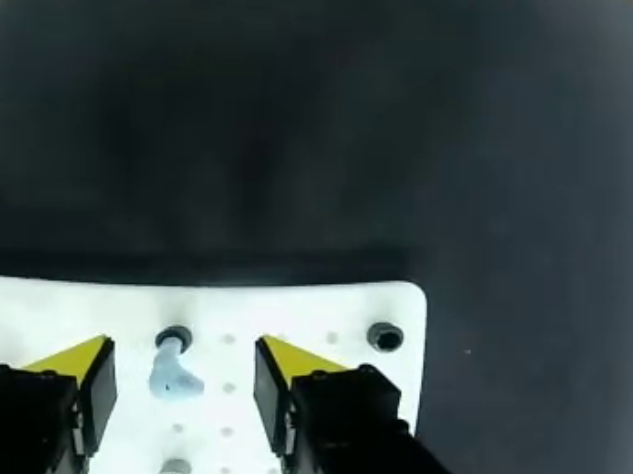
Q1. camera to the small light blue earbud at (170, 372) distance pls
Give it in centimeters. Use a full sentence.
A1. Relative to the camera, the small light blue earbud at (170, 372) sits at a depth of 10.8 centimeters.

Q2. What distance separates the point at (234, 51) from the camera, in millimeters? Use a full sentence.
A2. The z-distance from the camera to the point at (234, 51) is 158 millimeters.

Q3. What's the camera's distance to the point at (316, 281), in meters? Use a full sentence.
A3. The point at (316, 281) appears at a camera distance of 0.155 meters.

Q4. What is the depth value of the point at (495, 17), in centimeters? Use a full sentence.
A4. Along the camera's viewing axis, the point at (495, 17) is 18.0 centimeters out.

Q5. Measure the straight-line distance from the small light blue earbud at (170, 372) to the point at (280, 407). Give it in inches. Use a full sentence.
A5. Measured point to point, the small light blue earbud at (170, 372) and the point at (280, 407) are 1.6 inches apart.

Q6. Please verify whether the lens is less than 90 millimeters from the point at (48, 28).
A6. no

